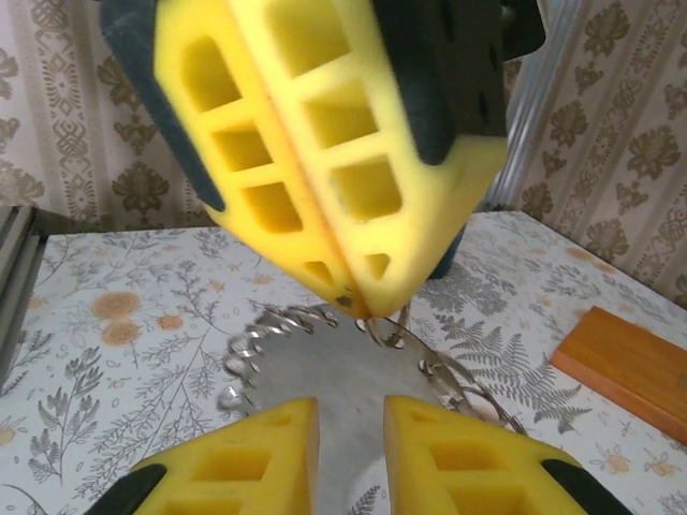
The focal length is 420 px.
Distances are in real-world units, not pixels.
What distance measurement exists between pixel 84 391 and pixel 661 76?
72.6cm

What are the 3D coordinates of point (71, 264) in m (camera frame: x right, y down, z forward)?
(-0.277, 0.007, 0.418)

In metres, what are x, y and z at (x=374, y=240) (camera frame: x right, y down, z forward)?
(0.004, -0.003, 0.068)

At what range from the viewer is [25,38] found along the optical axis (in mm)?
425

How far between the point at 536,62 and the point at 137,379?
717mm

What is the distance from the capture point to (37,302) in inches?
14.30

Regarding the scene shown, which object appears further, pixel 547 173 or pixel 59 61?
pixel 547 173

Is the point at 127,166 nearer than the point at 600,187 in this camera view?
Yes

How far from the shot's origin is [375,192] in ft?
0.225

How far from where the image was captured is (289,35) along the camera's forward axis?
56mm

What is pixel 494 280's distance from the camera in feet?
1.695

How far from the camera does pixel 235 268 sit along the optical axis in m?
0.454

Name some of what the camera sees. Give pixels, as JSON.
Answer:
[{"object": "plate", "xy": [354, 376]}]

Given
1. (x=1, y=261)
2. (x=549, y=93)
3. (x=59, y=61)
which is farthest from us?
(x=549, y=93)

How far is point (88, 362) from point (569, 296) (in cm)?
50.9

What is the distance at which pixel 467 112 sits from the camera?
0.059 metres

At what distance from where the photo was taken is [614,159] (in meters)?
0.605

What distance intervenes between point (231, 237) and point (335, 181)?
0.467m
